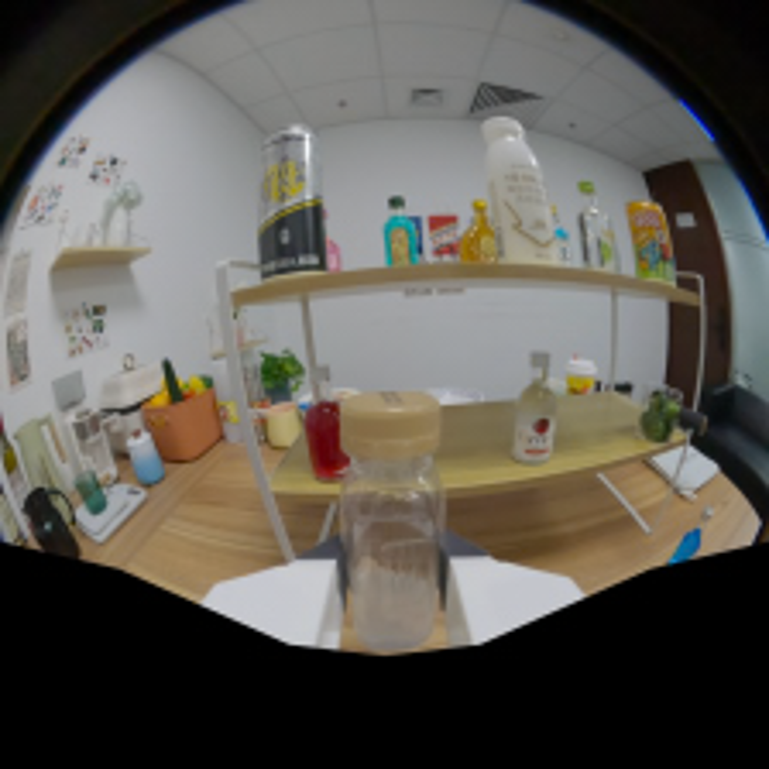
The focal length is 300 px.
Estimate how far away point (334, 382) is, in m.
2.154
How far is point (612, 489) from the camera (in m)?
0.374
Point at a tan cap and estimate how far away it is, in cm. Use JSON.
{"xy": [375, 427], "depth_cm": 8.7}
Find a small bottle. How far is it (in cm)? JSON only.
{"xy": [533, 410], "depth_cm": 22.8}
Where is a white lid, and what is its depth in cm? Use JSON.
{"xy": [581, 365], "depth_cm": 63.6}
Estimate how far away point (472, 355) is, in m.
2.047
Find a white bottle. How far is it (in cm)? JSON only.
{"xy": [523, 214], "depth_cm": 18.0}
